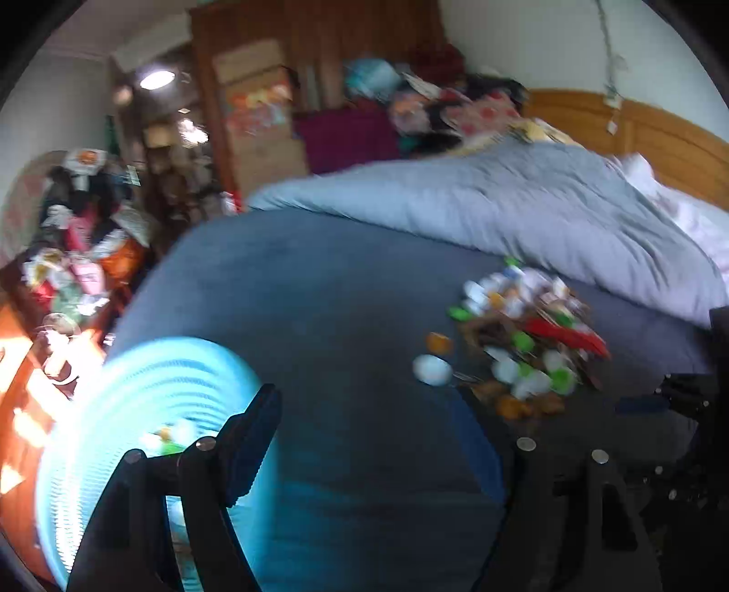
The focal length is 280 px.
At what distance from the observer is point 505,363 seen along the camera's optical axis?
32.8cm

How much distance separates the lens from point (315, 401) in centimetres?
33.7

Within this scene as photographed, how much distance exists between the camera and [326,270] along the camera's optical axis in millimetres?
605

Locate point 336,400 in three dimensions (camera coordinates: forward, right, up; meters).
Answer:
(0.337, -0.035, -0.109)

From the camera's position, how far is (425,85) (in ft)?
4.388

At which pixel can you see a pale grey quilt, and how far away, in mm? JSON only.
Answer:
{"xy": [524, 214], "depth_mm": 507}

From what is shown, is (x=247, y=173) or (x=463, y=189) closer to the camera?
(x=463, y=189)

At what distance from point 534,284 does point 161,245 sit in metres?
2.440

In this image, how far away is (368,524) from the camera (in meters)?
0.208

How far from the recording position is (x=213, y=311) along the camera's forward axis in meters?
0.534

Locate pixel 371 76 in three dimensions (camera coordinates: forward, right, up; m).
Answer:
(1.298, 0.040, 1.501)

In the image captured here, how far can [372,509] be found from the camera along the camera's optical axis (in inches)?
8.70

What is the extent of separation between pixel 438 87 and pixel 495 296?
1719mm

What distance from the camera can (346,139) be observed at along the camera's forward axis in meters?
1.403

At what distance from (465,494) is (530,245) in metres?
0.502

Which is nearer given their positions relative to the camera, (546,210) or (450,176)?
(546,210)

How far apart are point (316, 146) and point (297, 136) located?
143 mm

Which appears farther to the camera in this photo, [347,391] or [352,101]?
[352,101]
